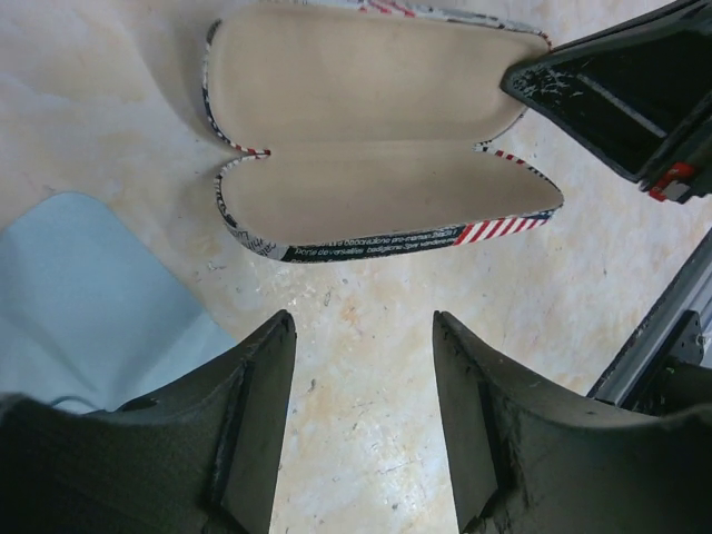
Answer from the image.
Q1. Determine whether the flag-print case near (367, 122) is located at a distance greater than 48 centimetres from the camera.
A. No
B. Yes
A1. A

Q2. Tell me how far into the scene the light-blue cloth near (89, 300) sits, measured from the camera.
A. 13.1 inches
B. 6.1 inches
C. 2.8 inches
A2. B

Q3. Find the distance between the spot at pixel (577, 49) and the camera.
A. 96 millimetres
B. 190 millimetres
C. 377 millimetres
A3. B

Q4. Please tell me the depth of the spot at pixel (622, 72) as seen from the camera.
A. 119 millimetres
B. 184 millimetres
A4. B

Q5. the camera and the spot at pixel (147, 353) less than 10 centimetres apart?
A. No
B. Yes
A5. A

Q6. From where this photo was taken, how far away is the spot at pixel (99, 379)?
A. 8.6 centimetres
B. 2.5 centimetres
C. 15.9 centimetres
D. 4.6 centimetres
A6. C

